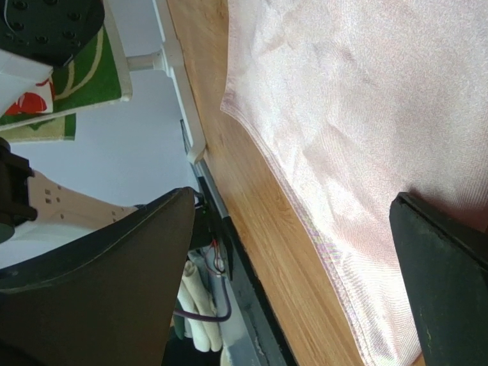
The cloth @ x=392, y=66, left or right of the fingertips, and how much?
3.4 cm right, roughly.
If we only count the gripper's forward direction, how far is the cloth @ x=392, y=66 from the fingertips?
3.2 cm along the approach axis.
